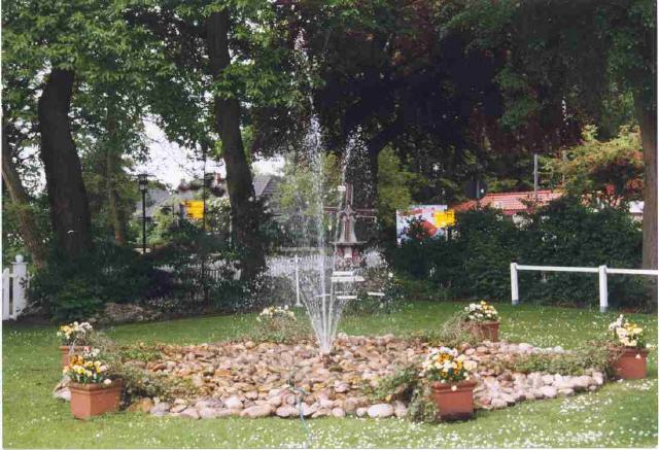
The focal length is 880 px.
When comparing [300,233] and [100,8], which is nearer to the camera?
[100,8]

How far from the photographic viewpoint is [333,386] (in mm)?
8008

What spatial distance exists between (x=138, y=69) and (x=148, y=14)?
8.06 feet

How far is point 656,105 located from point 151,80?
8633 millimetres

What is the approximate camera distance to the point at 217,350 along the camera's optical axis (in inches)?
417

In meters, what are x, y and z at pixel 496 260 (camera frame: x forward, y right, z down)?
(17.33, 3.29, 0.69)

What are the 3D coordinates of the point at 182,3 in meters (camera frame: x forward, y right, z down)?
(16.02, -2.67, -4.03)

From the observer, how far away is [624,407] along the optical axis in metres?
6.98

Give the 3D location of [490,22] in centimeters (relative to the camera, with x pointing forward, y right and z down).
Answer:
(1605, 294, -370)

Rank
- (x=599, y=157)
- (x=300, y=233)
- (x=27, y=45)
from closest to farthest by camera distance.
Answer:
(x=27, y=45) → (x=300, y=233) → (x=599, y=157)

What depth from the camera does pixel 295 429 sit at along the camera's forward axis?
6.74 meters

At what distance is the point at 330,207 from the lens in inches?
1031

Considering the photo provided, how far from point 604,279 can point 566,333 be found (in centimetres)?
277

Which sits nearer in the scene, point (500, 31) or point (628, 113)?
point (500, 31)

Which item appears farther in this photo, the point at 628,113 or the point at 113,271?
the point at 628,113

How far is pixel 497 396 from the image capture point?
24.5 feet

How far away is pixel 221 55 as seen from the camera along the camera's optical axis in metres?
17.9

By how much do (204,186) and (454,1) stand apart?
7160mm

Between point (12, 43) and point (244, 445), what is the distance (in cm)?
972

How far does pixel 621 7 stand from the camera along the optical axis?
44.7 ft

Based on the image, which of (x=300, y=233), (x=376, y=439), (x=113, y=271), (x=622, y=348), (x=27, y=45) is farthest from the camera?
(x=300, y=233)

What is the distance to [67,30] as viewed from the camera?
1460 cm

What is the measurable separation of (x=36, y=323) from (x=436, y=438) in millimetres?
10942
